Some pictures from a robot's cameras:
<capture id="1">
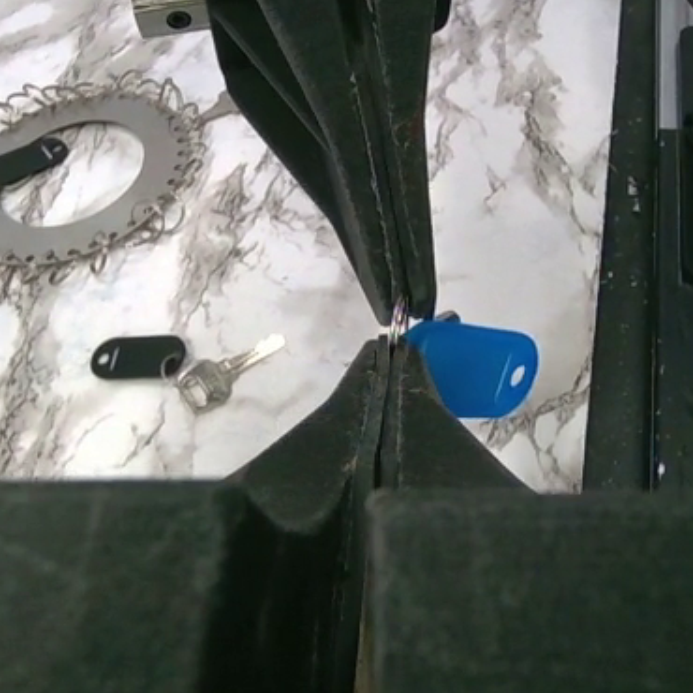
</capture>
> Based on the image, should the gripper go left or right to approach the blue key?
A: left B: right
B
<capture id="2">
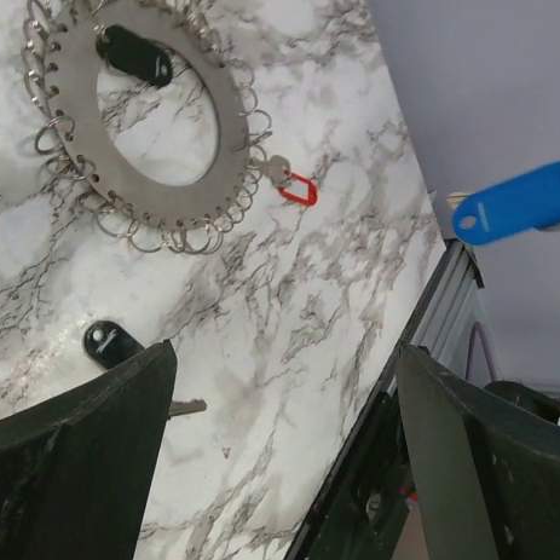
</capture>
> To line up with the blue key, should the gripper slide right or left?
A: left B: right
B
